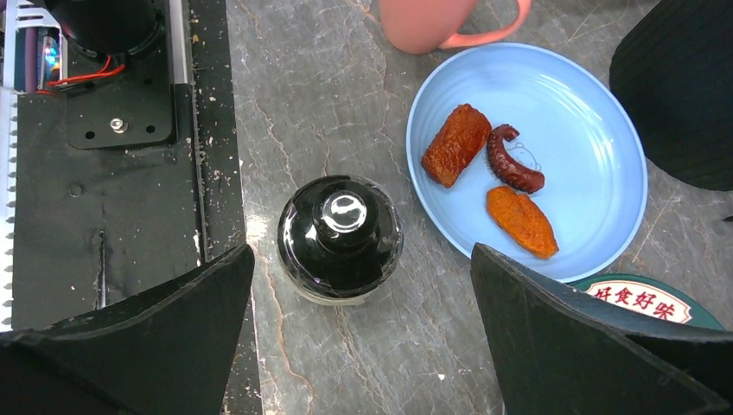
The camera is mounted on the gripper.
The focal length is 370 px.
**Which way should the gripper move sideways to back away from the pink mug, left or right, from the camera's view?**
left

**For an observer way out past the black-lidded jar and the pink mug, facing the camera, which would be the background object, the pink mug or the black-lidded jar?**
the black-lidded jar

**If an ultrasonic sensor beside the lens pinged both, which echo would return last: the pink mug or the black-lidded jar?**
the pink mug

